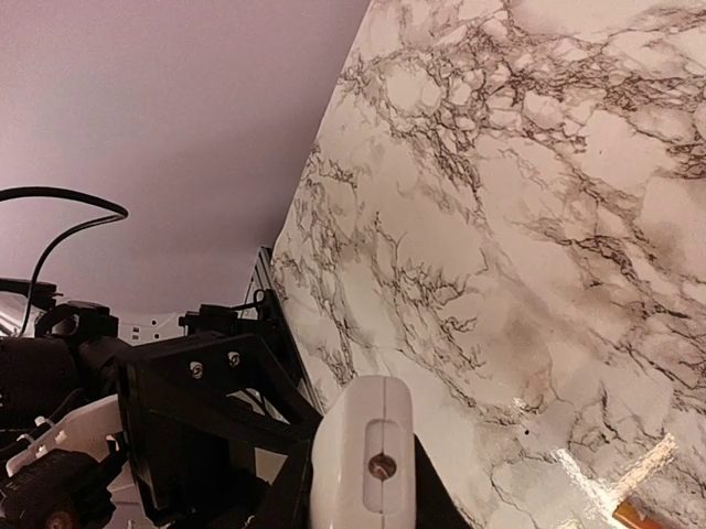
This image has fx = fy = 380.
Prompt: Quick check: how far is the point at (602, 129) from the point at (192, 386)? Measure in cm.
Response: 24.9 centimetres

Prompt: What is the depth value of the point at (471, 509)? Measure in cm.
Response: 21.7 centimetres

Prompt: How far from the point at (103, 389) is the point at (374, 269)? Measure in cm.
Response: 26.6 centimetres

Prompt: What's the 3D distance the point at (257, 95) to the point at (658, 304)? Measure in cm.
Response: 58.6 centimetres

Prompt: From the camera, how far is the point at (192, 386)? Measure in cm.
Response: 13.0 centimetres

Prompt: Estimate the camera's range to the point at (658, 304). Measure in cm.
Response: 14.4 centimetres

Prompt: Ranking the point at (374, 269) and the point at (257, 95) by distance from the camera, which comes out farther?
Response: the point at (257, 95)

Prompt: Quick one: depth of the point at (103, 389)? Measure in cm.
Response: 17.7 centimetres

